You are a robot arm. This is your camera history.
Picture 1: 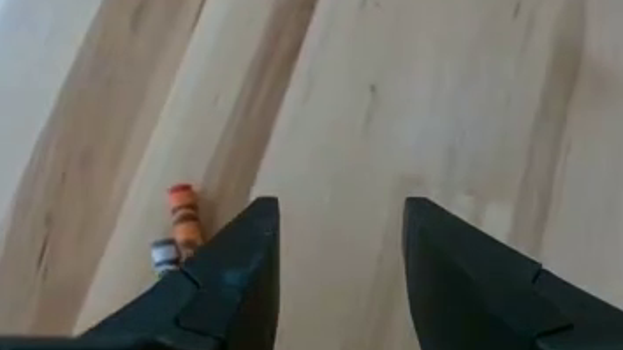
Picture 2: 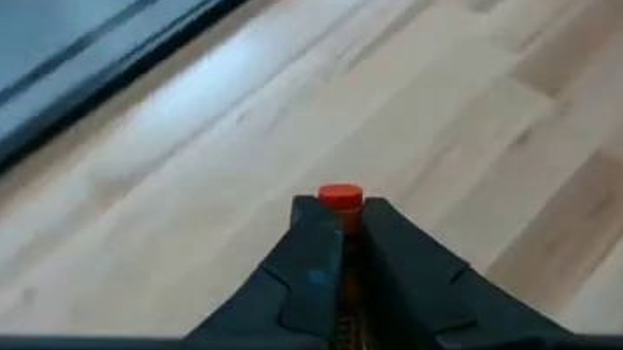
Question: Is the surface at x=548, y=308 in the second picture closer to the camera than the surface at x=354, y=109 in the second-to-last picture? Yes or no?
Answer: No

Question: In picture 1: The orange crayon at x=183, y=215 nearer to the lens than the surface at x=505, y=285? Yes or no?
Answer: No

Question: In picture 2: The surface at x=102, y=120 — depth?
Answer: 47.0 cm

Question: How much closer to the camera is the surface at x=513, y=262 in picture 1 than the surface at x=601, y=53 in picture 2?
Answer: 34.3 cm

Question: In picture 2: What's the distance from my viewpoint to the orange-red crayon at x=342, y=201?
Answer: 10.2 cm

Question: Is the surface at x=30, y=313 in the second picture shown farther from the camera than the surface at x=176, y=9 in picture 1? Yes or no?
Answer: Yes

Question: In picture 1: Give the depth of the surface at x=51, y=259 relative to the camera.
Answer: 20.6 cm

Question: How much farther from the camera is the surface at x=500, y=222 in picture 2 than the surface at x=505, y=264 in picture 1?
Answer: 28.3 cm

